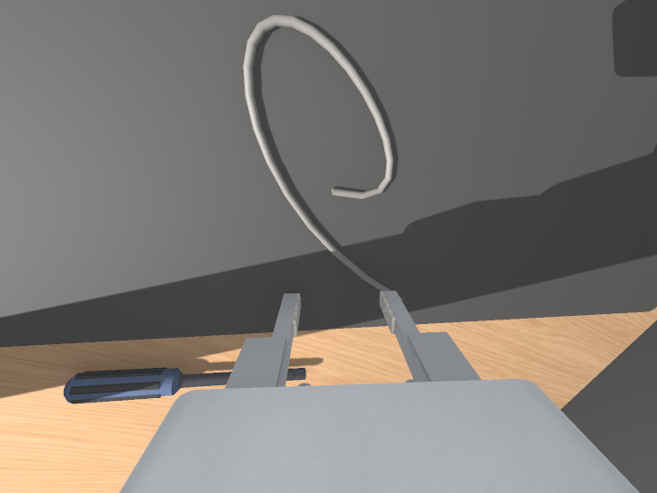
Operator: How far back from the lens is the spot at pixel column 522, row 331 (cm)? Tell me briefly.
Robot: Looks like 24.5 centimeters.
Operator: What distance is the screwdriver at column 143, row 383 from the camera at (cm)? Tell me briefly.
Robot: Maybe 16.8 centimeters.
Operator: How far does the spot at pixel column 426, row 194 lie from the point of view of this shot (cm)? Tell me briefly.
Robot: The camera is 16.9 centimeters from the spot at pixel column 426, row 194.
Operator: Camera distance of the spot at pixel column 342, row 304 (cm)? Tell me briefly.
Robot: 19.1 centimeters.
Operator: Which lies at a shorter distance from the camera: the spot at pixel column 264, row 112 or the spot at pixel column 516, row 111? Tell me briefly.
Robot: Pretty sure it's the spot at pixel column 264, row 112.
Operator: Please estimate how far the spot at pixel column 610, row 125 lies from the screwdriver at column 143, row 383. Answer in cm. Tell me briefly.
Robot: Roughly 33.7 centimeters.
